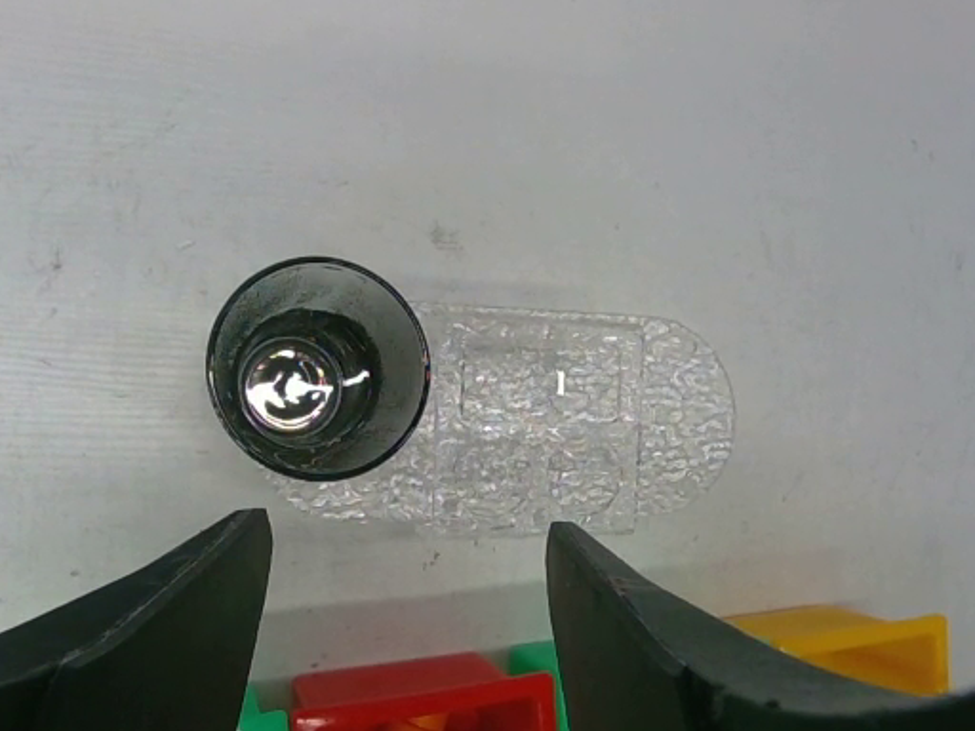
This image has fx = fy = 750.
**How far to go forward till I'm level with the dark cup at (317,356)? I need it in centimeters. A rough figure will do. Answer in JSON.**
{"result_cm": 17}

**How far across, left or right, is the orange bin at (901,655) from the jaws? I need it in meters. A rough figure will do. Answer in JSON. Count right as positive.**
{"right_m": 0.27}

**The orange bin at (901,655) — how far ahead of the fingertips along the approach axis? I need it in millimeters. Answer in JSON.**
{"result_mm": 99}

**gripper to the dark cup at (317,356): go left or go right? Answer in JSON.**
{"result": "left"}

